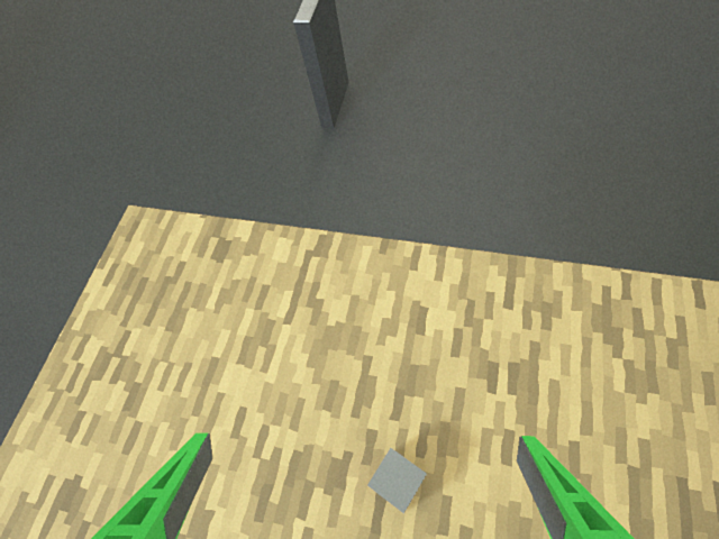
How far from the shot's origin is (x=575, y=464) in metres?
0.333

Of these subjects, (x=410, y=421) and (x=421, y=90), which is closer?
(x=410, y=421)

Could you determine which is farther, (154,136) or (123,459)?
(154,136)

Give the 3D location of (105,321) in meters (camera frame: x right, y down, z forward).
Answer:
(-0.249, 0.051, 0.437)

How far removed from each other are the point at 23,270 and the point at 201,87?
0.874 metres

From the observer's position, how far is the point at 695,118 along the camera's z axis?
1339mm

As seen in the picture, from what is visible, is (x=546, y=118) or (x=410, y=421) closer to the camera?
(x=410, y=421)

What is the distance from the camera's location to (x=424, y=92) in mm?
1525

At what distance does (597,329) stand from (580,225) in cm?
95.7

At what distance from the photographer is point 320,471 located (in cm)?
35.2

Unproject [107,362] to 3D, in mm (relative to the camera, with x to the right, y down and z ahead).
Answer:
(-236, 87, 417)

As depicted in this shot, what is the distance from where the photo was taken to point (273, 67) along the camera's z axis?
66.05 inches

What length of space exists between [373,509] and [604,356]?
0.221 m

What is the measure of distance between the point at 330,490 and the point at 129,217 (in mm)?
358

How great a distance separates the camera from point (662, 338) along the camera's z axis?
36.6 cm

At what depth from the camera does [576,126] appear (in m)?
1.380

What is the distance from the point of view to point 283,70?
1.665 meters
